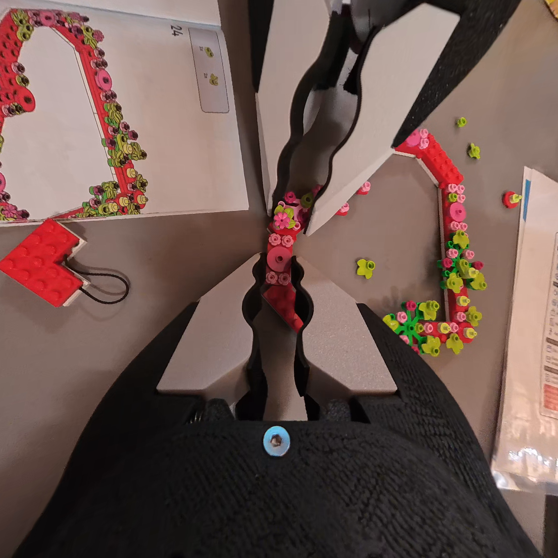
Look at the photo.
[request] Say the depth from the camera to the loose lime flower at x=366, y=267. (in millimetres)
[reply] 174
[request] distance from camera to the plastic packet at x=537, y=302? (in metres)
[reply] 0.223
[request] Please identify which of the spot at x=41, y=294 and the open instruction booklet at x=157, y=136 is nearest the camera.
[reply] spot at x=41, y=294
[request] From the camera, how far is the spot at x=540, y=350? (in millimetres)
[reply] 219
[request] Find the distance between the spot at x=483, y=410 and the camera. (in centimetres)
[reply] 19.8
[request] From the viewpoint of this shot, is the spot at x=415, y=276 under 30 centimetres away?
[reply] Yes
